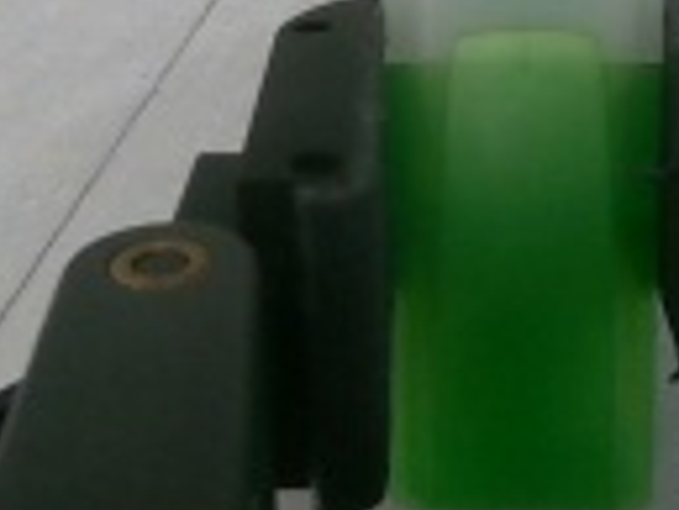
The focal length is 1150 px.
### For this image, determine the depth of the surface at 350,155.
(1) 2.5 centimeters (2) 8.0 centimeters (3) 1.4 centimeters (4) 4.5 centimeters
(2)

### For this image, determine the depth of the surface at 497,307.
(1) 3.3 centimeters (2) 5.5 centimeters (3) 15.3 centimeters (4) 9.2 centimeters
(4)

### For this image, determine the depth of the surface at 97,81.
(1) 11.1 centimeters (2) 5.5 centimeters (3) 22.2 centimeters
(1)

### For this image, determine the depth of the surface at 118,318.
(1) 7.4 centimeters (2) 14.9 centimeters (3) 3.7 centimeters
(1)

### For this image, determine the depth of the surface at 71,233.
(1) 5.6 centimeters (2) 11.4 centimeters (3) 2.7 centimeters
(2)

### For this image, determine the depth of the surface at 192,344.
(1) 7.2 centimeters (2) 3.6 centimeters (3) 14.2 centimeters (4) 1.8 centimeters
(1)

